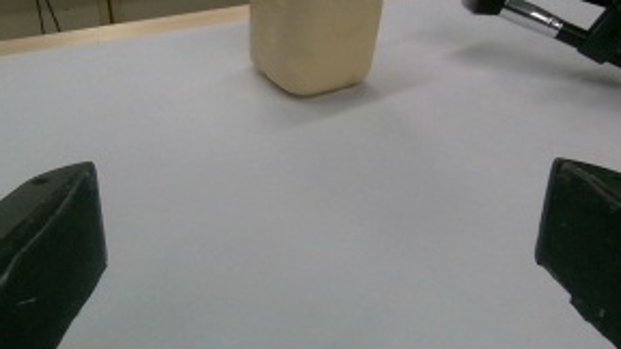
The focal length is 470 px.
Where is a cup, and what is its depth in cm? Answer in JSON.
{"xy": [318, 5], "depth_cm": 31.1}
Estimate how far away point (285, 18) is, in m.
0.323
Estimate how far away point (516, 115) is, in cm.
35.4
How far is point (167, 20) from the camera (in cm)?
54.4
